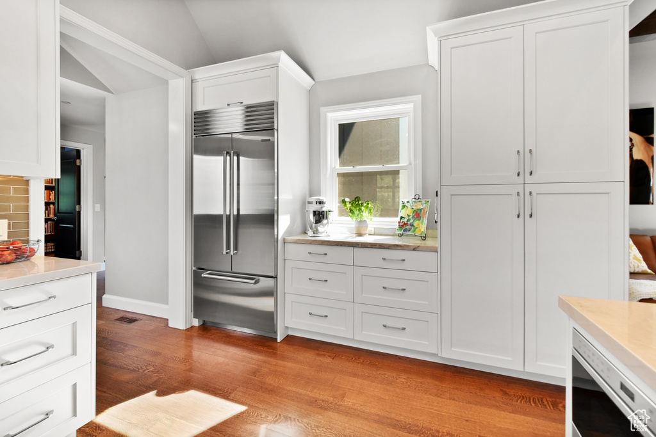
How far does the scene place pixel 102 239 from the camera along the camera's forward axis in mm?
5602

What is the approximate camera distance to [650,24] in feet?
7.25

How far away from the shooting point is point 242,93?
2.73 meters

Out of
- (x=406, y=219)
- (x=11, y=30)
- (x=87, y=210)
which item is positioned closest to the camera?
(x=11, y=30)

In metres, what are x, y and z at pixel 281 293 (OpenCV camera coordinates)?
(-0.40, 0.65, 2.66)

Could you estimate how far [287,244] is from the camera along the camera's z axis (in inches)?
104

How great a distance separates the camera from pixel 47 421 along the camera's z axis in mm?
1344

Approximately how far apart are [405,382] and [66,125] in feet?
21.0

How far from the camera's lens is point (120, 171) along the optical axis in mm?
3412

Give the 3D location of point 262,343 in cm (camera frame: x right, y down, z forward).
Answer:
(-55, 105, 260)

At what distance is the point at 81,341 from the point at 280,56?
2.32 m

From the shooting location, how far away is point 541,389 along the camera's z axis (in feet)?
6.32

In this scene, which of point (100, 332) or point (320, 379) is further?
point (100, 332)

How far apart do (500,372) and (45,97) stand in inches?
125

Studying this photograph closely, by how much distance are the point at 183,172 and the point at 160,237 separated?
83 cm

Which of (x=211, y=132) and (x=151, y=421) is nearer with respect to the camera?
(x=151, y=421)

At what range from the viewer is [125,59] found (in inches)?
99.3

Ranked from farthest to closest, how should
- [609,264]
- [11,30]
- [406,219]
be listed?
[406,219] > [609,264] > [11,30]

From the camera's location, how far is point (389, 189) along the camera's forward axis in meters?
2.98

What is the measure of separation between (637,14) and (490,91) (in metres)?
1.16

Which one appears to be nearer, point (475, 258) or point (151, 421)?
point (151, 421)

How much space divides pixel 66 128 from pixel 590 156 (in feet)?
22.7

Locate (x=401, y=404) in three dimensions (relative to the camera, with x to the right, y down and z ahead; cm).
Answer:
(42, 108, 180)
